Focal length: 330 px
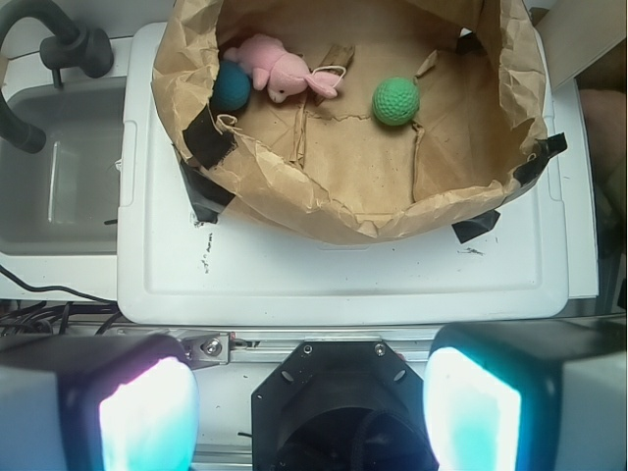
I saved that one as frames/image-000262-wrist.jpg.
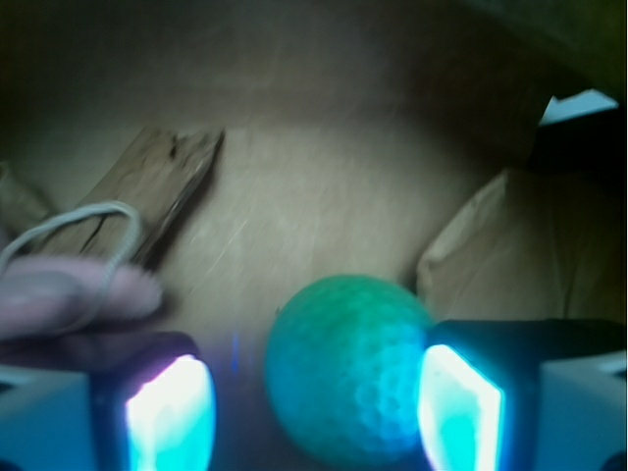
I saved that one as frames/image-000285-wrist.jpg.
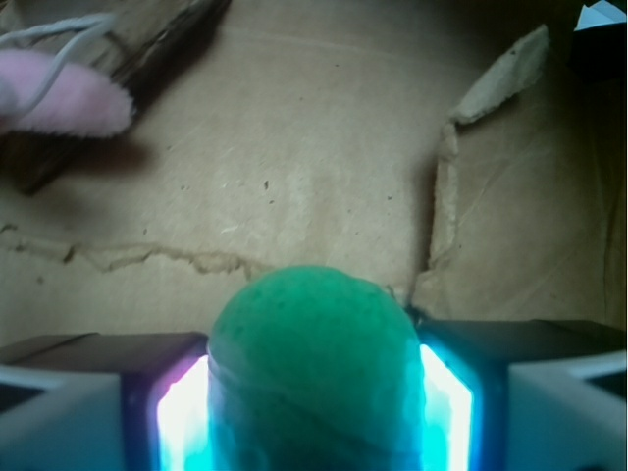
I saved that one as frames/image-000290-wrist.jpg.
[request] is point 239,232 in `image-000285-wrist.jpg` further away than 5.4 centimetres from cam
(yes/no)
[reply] yes
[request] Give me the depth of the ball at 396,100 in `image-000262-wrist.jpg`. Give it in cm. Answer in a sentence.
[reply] The z-distance from the camera to the ball at 396,100 in `image-000262-wrist.jpg` is 26.2 centimetres.
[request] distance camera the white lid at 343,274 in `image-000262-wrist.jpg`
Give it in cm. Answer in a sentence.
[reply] The white lid at 343,274 in `image-000262-wrist.jpg` is at a depth of 29.0 centimetres.
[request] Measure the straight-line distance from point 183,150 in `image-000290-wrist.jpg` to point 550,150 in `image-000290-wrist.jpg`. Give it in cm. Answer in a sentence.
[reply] The distance from point 183,150 in `image-000290-wrist.jpg` to point 550,150 in `image-000290-wrist.jpg` is 9.1 centimetres.
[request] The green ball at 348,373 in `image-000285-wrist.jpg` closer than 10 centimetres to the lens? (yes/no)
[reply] yes
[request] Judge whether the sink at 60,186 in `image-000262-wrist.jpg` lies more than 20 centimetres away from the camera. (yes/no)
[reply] yes
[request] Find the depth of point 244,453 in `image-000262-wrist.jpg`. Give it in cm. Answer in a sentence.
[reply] The image puts point 244,453 in `image-000262-wrist.jpg` at a depth of 28.7 centimetres.
